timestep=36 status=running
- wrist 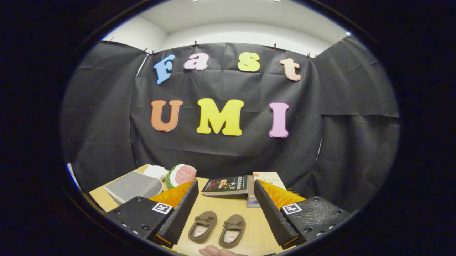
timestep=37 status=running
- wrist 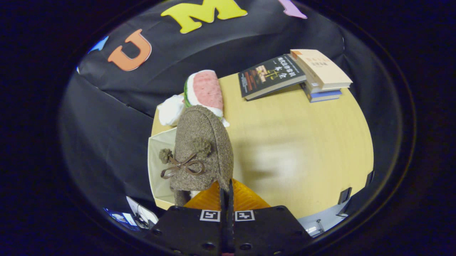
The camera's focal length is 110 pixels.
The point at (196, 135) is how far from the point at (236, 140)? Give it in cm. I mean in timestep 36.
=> 32.9 cm.
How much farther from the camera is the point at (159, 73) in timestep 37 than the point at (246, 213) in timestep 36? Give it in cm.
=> 14.3 cm.
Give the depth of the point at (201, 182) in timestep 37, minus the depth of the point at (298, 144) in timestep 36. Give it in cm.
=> -71.7 cm.
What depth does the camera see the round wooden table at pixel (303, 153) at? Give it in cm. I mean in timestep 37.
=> 31.9 cm.
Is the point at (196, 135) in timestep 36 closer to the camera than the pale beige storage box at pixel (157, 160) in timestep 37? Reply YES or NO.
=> NO.
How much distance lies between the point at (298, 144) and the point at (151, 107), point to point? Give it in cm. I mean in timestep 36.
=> 139.6 cm.
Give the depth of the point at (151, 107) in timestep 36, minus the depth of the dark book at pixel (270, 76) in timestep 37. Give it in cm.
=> 52.9 cm.
